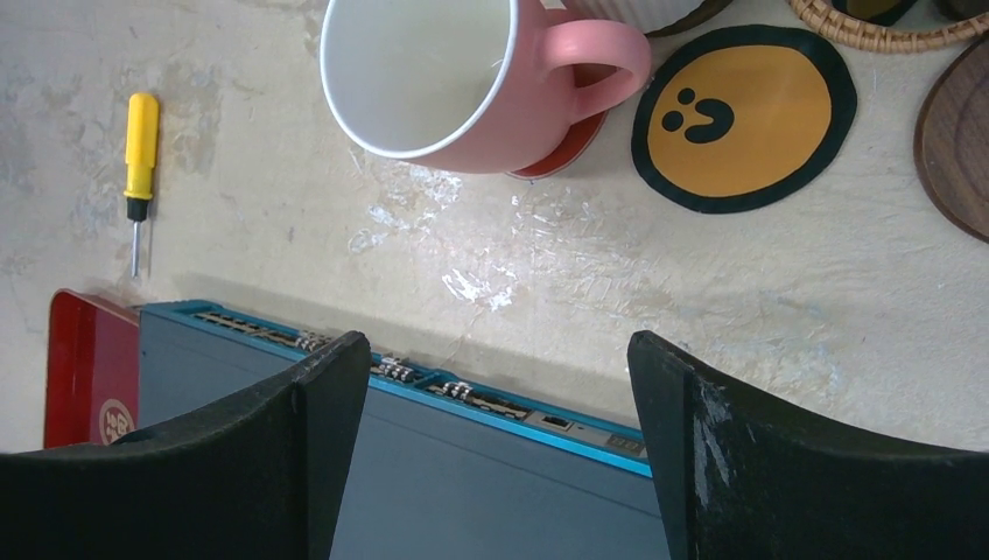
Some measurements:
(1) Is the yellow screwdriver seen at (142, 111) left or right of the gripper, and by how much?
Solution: left by 279 mm
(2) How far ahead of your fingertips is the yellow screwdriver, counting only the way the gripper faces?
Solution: 269 mm
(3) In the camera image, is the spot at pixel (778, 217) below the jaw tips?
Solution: no
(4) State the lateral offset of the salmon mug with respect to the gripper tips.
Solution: left by 21 mm
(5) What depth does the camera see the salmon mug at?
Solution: 241 mm
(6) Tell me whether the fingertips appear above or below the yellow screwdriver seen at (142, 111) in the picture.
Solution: below
